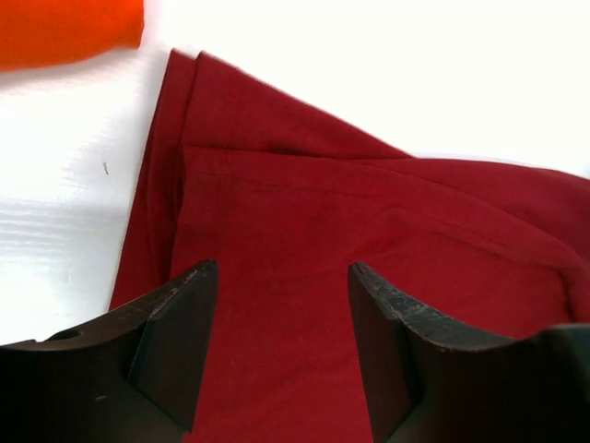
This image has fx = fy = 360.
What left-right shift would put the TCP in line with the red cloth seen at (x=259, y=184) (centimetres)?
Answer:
It's 1.6 centimetres to the left.
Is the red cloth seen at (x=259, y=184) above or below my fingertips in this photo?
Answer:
The red cloth seen at (x=259, y=184) appears above the fingertips in the photo.
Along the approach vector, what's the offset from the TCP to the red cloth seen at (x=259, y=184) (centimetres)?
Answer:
About 6.8 centimetres, forward only.
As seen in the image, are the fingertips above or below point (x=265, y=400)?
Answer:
In the image, the fingertips are above point (x=265, y=400).
